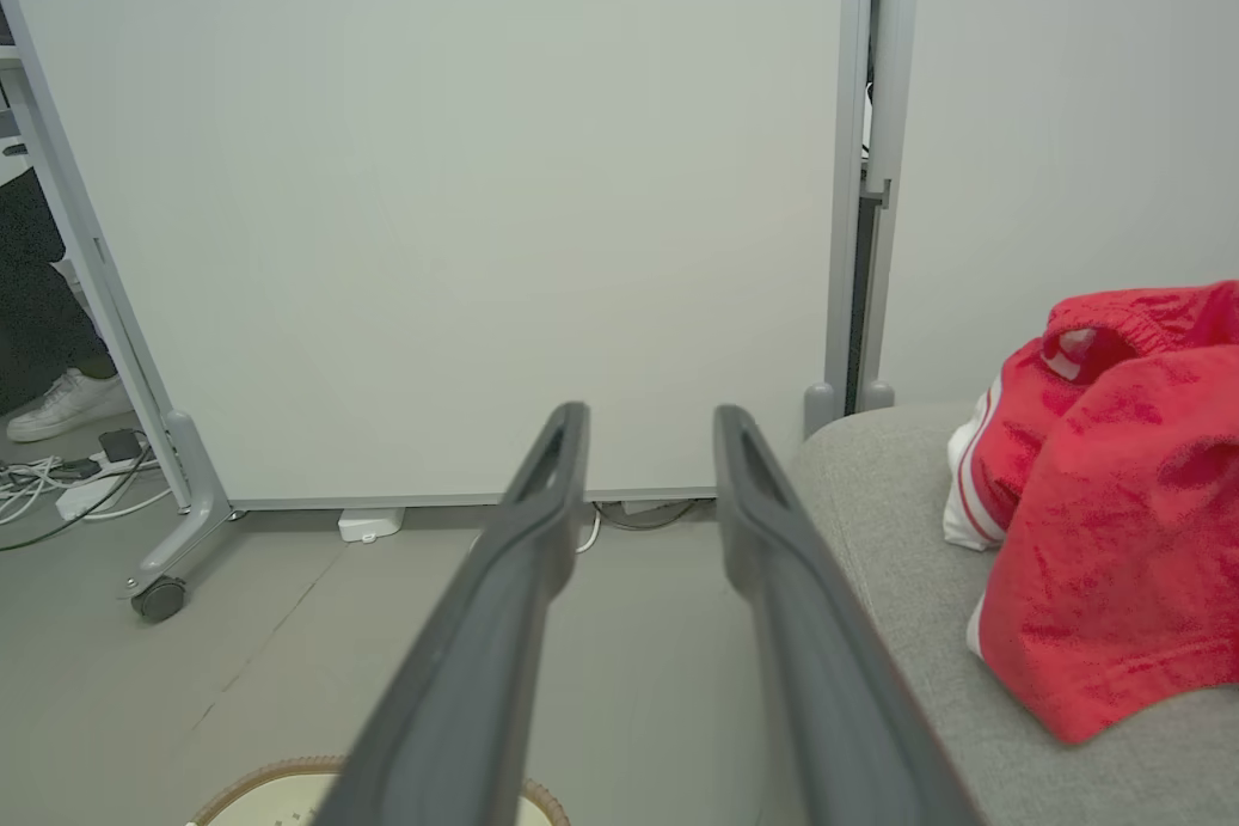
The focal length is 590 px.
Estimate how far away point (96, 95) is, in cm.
68.0
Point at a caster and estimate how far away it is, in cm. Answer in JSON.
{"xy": [158, 603], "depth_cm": 79.9}
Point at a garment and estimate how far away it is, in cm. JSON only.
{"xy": [1182, 451], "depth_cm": 20.2}
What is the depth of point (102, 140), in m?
0.704
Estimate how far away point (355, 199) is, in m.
0.720
